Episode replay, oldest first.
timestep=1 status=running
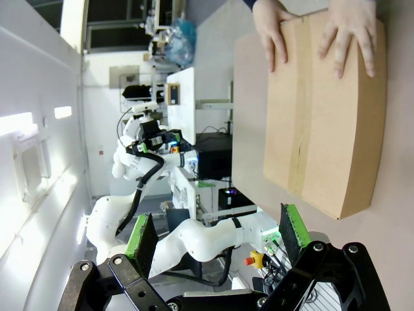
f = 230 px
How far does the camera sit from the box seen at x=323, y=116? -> I'd say 36cm.
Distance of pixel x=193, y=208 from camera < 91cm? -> Nope
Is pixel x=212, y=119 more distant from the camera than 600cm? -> Nope
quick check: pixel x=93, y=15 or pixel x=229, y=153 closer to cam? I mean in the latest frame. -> Should be pixel x=229, y=153.
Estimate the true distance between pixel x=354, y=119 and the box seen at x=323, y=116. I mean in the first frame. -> Approximately 7cm.
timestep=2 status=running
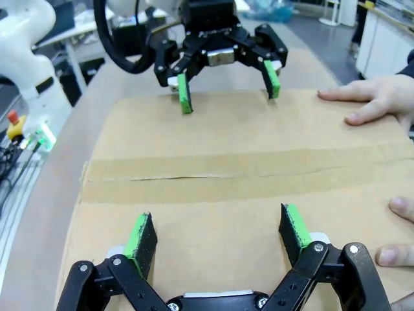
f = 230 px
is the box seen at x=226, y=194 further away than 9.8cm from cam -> Yep
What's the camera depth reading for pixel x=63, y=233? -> 26cm from the camera.
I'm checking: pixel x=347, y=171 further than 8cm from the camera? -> Yep
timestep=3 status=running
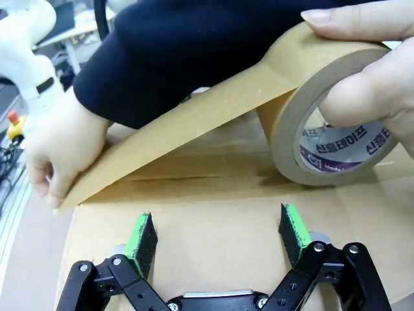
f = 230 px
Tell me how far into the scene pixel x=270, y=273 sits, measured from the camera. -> Its depth is about 12cm.
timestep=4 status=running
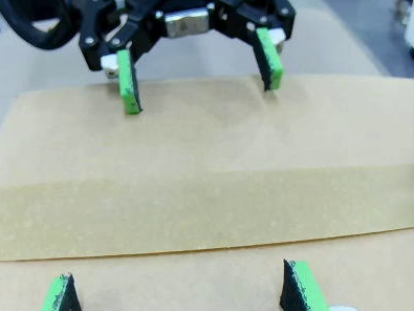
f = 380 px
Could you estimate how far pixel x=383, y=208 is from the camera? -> Maybe 18cm.
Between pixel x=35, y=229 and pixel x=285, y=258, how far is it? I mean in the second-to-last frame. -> They're about 33cm apart.
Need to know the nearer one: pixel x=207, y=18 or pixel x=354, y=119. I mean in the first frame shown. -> It looks like pixel x=354, y=119 is nearer.
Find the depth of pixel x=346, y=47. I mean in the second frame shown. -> It's about 258cm away.
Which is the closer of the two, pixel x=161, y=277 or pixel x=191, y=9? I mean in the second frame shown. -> That would be pixel x=161, y=277.
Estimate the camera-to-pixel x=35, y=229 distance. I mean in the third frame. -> I'd estimate 27cm.
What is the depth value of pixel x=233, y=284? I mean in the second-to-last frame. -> Roughly 12cm.
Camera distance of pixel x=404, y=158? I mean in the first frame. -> About 30cm from the camera.
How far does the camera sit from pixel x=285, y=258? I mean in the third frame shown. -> About 13cm from the camera.
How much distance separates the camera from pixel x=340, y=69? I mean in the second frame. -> 215cm or so.
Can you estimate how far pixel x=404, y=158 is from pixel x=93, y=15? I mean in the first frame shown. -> About 604cm, straight-line.
